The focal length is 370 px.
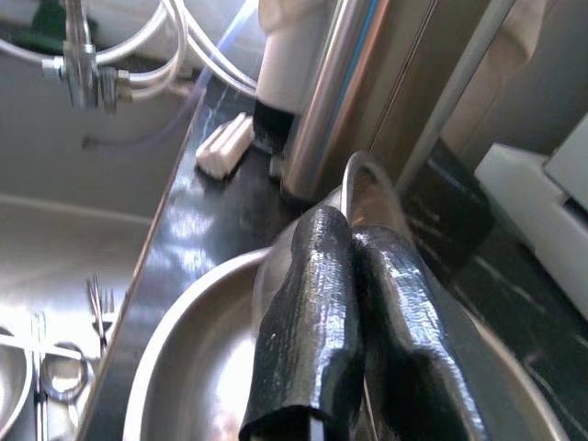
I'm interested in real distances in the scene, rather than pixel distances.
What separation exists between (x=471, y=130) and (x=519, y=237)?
0.877ft

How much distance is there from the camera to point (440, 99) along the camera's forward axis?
0.880 ft

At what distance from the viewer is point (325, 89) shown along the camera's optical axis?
27.6 cm

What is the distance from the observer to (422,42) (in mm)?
243

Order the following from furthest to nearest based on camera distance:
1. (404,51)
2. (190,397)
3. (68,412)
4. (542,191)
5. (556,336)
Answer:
(542,191)
(68,412)
(556,336)
(404,51)
(190,397)

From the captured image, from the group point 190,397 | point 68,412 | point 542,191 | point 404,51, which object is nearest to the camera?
point 190,397

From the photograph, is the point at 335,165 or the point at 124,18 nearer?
the point at 335,165

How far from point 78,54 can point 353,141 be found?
0.25m

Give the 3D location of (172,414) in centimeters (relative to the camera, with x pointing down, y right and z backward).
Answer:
(8.3, -4.9, -14.9)

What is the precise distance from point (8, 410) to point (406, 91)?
46.0 cm

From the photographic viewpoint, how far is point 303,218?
9.0 cm

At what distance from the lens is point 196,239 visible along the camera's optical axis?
0.855ft

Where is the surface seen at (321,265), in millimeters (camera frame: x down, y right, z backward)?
(9, 6, -67)

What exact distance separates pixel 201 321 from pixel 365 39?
20.9 cm

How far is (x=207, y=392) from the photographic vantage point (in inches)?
6.81

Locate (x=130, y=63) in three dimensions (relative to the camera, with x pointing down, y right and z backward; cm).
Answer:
(-18.5, -19.6, -44.5)

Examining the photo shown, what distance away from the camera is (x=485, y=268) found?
334 millimetres

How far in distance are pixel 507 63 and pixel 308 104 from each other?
240 mm

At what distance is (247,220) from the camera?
0.29 m

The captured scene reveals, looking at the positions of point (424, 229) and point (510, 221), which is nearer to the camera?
point (424, 229)

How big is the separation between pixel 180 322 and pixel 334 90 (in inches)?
7.70

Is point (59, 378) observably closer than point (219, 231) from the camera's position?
No

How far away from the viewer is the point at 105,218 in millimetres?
563
